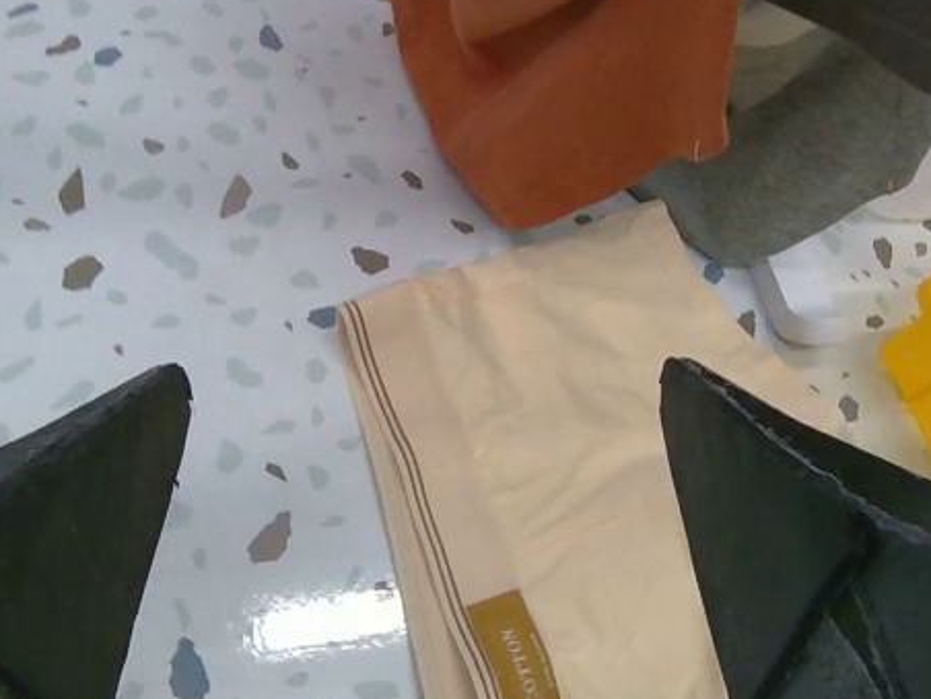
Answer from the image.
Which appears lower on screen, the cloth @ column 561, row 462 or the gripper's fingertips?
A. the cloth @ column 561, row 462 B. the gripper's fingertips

A

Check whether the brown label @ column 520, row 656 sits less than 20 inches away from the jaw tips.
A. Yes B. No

A

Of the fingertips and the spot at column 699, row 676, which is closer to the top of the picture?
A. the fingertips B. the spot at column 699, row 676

A

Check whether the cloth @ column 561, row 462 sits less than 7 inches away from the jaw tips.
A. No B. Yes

A

